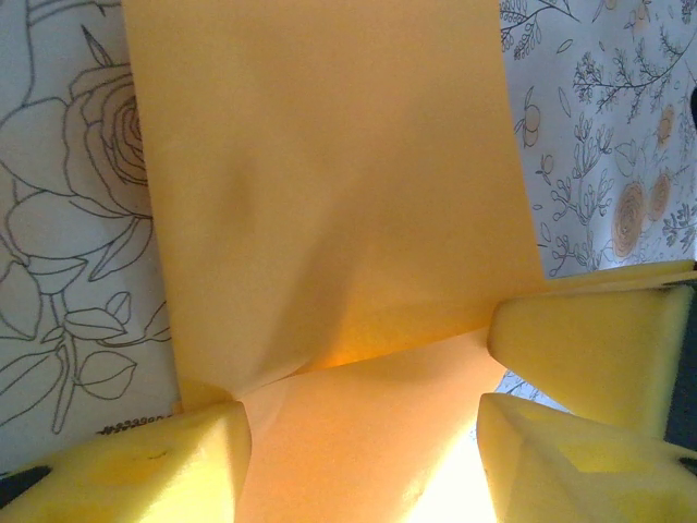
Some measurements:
Work out how far the sheet at (x=327, y=196) is from the camera's viewpoint. Measure in centimetres.
=> 9.2 cm.
How far from the camera would you say pixel (x=129, y=379) is? Measure in centimetres.
=> 7.8 cm.
how about pixel (x=248, y=401), is it farther than 4 cm from the camera
True or false?
=> True.
Quick one: depth of pixel (x=621, y=414)? Measure in centimetres.
=> 8.3 cm.
